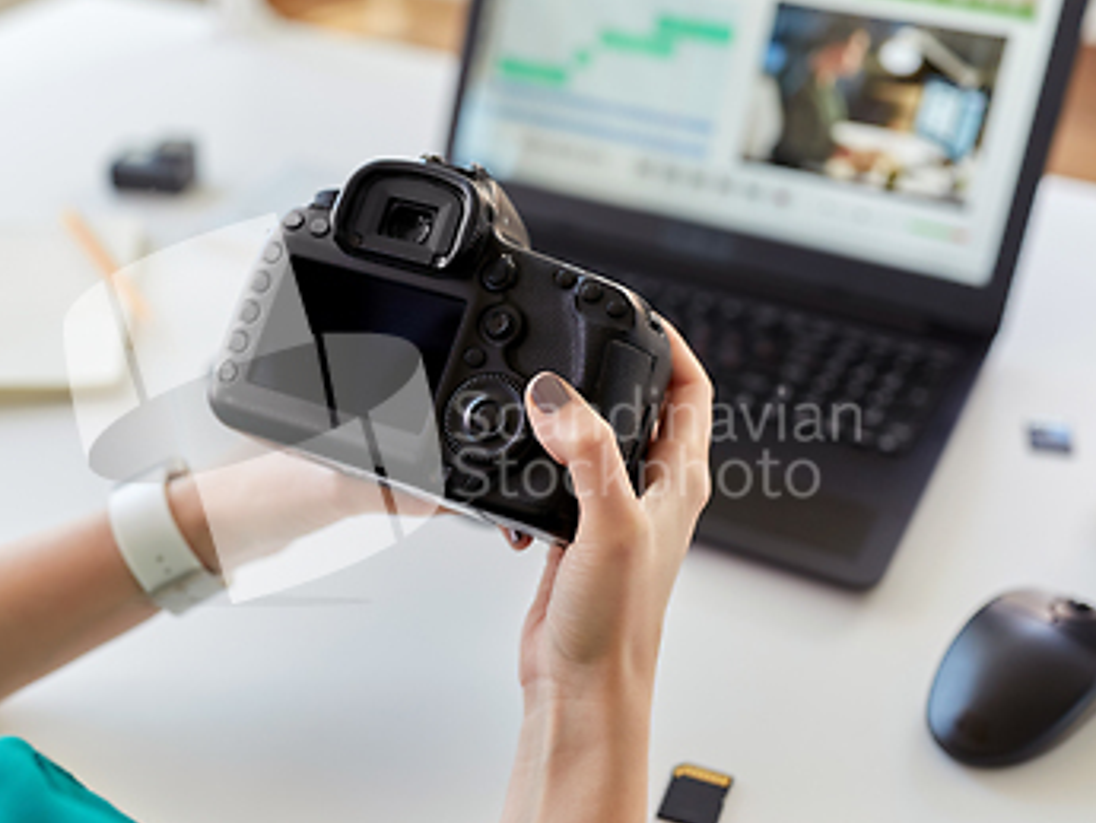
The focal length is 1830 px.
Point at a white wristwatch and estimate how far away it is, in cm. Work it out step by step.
Pixel: (160, 548)
Endpoints: (125, 484), (192, 608)
Size in pixels = √((192 - 125)² + (608 - 484)²) = 141 px
True size ≈ 5.7 cm
Depth = focal length · true size / size in pixels = 1830 · 5.7 / 141 = 74.0 cm
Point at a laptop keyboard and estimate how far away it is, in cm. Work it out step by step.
Pixel: (808, 370)
Endpoints: (643, 293), (935, 408)
Size in pixels = √((935 - 643)² + (408 - 293)²) = 314 px
True size ≈ 14.2 cm
Depth = focal length · true size / size in pixels = 1830 · 14.2 / 314 = 82.8 cm
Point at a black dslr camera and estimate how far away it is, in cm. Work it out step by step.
Pixel: (433, 344)
Endpoints: (246, 293), (659, 408)
Size in pixels = √((659 - 246)² + (408 - 293)²) = 429 px
True size ≈ 15.3 cm
Depth = focal length · true size / size in pixels = 1830 · 15.3 / 429 = 65.3 cm
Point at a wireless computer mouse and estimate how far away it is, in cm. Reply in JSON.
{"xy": [1027, 678], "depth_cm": 67.0}
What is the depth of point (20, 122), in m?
1.170
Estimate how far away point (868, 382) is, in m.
0.820
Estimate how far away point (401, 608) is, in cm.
74.9
